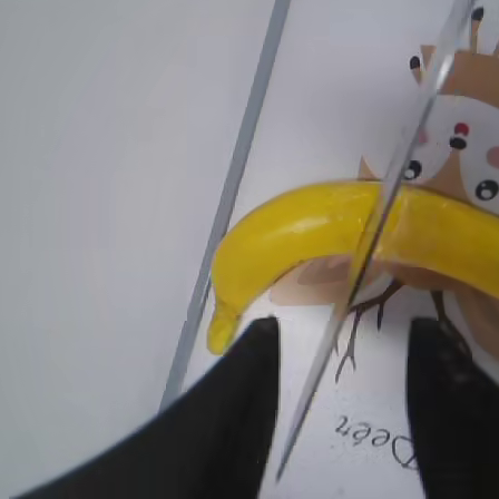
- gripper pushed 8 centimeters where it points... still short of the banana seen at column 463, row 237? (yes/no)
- yes
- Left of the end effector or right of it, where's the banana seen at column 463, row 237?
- right
